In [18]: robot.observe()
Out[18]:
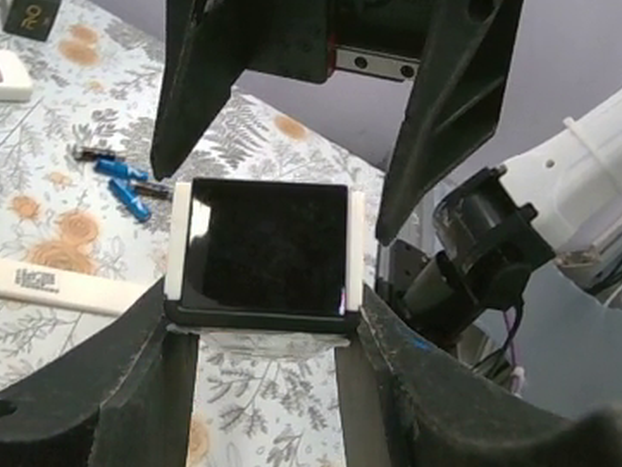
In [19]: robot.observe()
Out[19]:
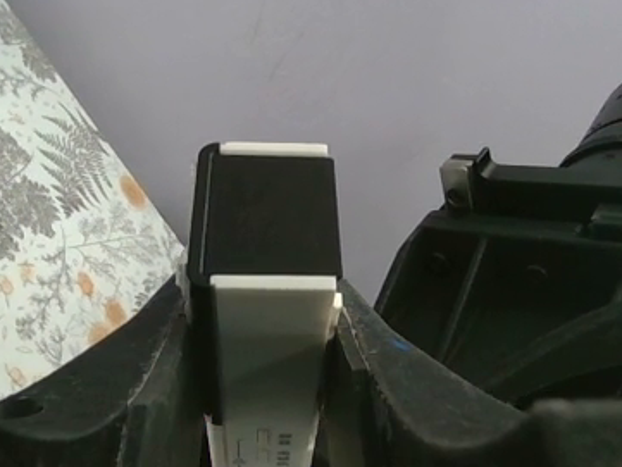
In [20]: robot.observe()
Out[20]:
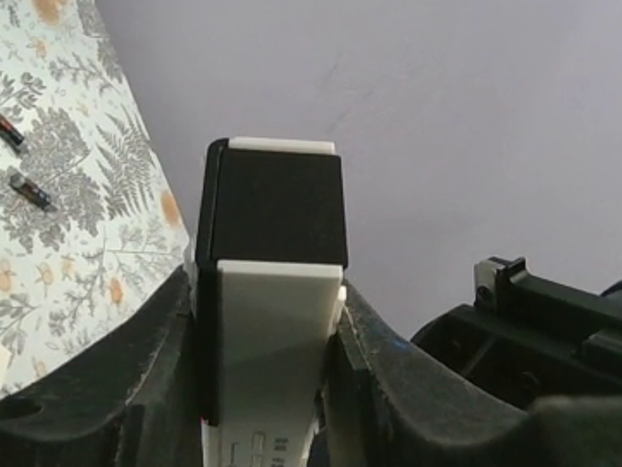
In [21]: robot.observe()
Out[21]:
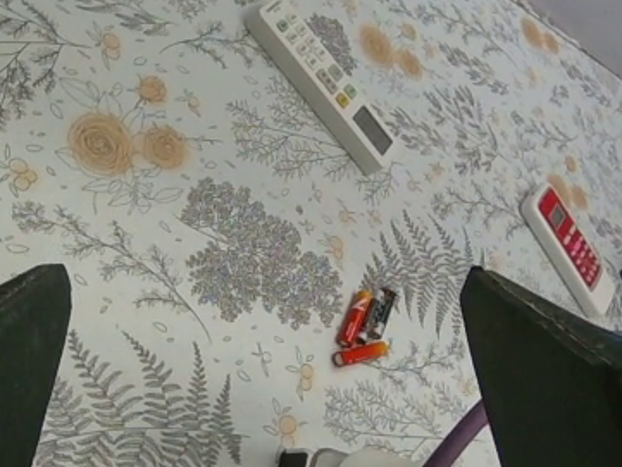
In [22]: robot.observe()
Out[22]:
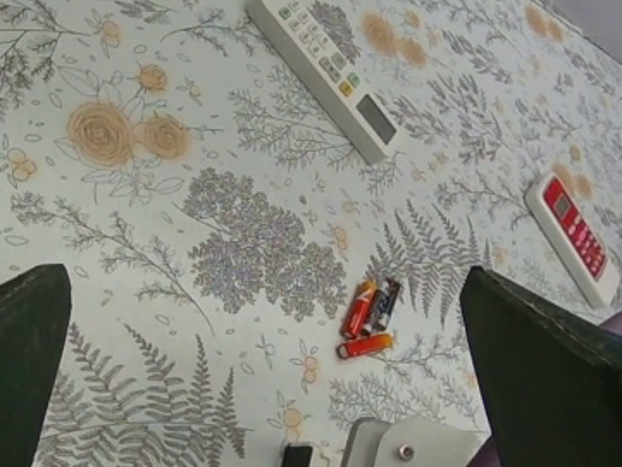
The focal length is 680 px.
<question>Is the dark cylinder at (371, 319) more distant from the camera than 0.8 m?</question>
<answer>No</answer>
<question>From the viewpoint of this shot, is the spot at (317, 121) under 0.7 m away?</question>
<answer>Yes</answer>
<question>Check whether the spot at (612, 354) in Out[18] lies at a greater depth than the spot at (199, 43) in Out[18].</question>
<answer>Yes</answer>
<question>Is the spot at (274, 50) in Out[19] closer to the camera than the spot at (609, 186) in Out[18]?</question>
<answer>No</answer>
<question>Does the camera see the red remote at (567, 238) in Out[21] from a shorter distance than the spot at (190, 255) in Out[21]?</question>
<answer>No</answer>
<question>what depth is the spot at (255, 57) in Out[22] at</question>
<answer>0.468 m</answer>
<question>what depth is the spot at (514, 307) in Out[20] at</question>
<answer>0.234 m</answer>
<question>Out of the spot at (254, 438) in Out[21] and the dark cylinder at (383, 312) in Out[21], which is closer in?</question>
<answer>The spot at (254, 438) in Out[21]</answer>
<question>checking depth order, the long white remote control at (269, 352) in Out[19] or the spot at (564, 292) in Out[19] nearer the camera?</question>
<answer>The long white remote control at (269, 352) in Out[19]</answer>
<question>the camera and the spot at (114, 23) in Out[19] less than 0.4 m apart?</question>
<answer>No</answer>
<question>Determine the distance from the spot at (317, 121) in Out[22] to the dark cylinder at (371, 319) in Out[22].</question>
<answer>0.147 m</answer>
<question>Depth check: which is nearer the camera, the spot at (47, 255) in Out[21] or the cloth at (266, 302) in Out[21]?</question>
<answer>The spot at (47, 255) in Out[21]</answer>
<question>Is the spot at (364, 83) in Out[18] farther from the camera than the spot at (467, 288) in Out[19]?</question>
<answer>Yes</answer>
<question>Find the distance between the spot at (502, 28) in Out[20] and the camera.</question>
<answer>0.692 m</answer>
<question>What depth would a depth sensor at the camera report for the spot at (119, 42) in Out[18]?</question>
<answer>0.689 m</answer>
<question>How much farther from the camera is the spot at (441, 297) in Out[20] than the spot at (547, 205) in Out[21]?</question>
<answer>0.148 m</answer>
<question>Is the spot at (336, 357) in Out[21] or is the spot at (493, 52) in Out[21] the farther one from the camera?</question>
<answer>The spot at (493, 52) in Out[21]</answer>
